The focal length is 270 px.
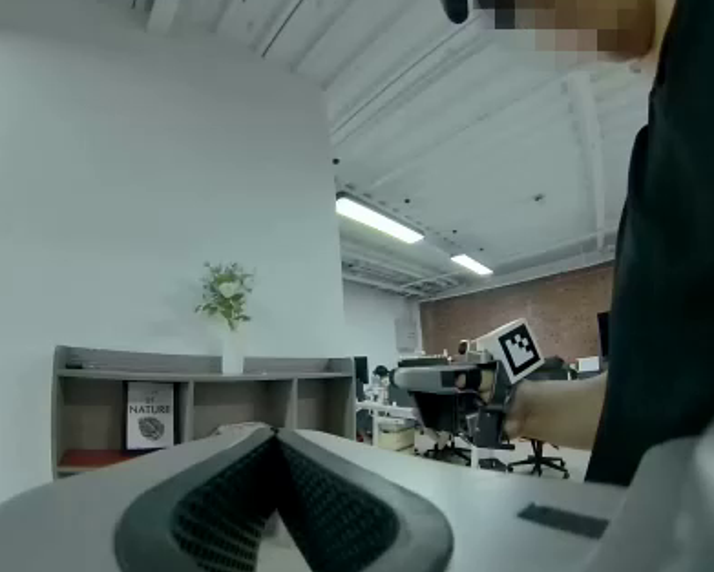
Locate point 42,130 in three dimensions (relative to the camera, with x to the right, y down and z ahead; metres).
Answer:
(-0.905, -0.514, 0.426)

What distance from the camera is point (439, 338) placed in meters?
5.583

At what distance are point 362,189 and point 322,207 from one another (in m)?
1.685

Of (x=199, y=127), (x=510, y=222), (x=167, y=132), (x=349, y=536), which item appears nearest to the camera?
(x=349, y=536)

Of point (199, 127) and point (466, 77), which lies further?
point (466, 77)

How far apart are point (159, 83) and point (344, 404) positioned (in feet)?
4.722

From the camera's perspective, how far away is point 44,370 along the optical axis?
368 millimetres

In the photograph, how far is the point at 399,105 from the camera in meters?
1.827

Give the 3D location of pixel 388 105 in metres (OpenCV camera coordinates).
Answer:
(0.275, -1.268, 1.821)

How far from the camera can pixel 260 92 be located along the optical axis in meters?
1.153

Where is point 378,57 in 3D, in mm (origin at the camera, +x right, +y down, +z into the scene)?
(212, -1374, 1457)

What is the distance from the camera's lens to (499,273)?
5.292 m

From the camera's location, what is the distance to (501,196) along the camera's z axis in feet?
10.012

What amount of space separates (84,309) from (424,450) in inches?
148.88

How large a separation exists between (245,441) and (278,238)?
98.7 cm

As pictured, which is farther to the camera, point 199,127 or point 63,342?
point 199,127

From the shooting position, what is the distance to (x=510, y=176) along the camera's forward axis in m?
2.696

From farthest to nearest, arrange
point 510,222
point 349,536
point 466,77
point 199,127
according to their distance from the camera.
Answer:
point 510,222 → point 466,77 → point 199,127 → point 349,536

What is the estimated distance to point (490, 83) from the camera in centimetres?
164.6

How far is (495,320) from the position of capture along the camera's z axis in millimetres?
5071

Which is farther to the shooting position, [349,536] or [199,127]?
[199,127]

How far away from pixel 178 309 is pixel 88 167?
0.538 metres

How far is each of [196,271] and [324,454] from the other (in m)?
0.816
